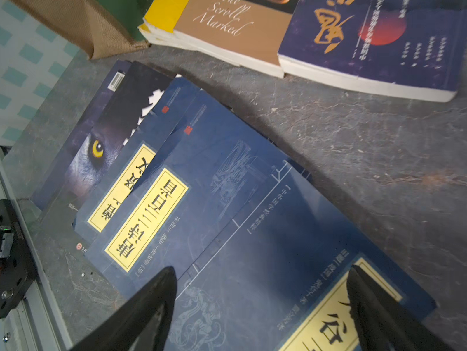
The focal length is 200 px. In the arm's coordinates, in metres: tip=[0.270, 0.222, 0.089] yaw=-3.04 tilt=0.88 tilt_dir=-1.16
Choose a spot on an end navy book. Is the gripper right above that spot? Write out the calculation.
End navy book: at (306, 236)
Spot straight below the gripper: (290, 270)
Offset right in the picture ≈ 0.013 m
Offset up in the picture ≈ 0.023 m
Picture right, in the arm's axes = (cos(yaw), sin(yaw)) = (cos(-3.04), sin(-3.04)) = (-0.995, -0.101)
Picture up, in the arm's axes = (-sin(yaw), cos(yaw)) = (0.101, -0.995)
Move = offset right × picture right + offset up × picture up = 0.013 × (-0.995, -0.101) + 0.023 × (0.101, -0.995) = (-0.011, -0.024) m
New position = tip + move = (0.270, 0.222) + (-0.011, -0.024) = (0.259, 0.198) m
Distance to move = √((-0.011)² + (-0.024)²) = 0.026 m
Lined up (within 0.02 m)? 0.026 ≥ 0.02, so no
